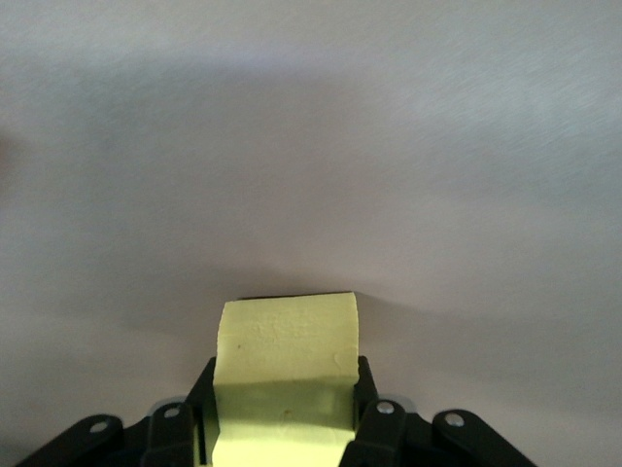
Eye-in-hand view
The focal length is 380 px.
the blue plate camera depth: Not found.
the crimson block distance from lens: No crimson block visible.
